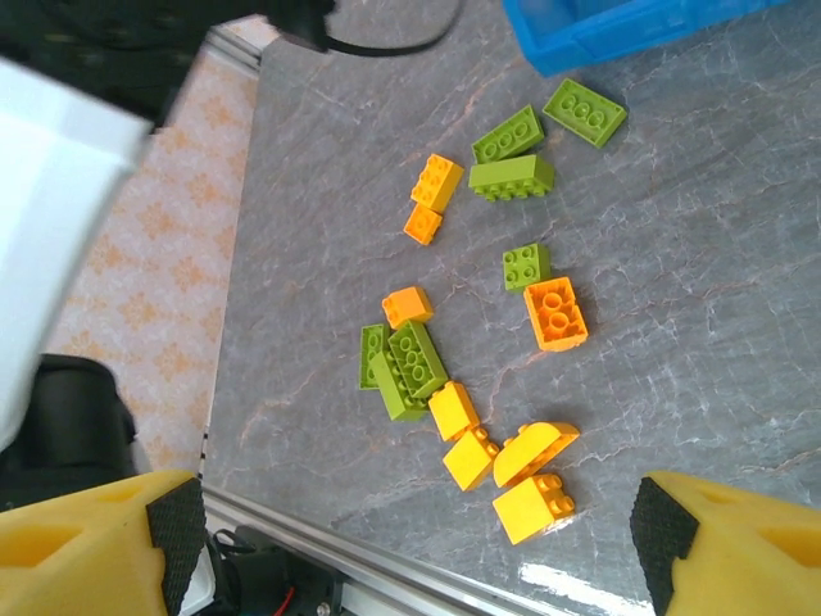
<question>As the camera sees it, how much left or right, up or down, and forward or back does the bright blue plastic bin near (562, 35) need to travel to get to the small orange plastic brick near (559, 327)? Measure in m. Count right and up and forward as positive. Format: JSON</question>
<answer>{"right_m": -0.004, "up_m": -0.213, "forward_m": -0.004}</answer>
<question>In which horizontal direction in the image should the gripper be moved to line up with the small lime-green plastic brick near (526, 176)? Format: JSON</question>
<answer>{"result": "right"}</answer>
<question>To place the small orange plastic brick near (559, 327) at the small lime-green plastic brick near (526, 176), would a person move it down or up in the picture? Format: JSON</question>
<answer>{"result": "up"}</answer>
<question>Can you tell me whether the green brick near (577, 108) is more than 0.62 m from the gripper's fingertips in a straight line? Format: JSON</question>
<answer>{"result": false}</answer>
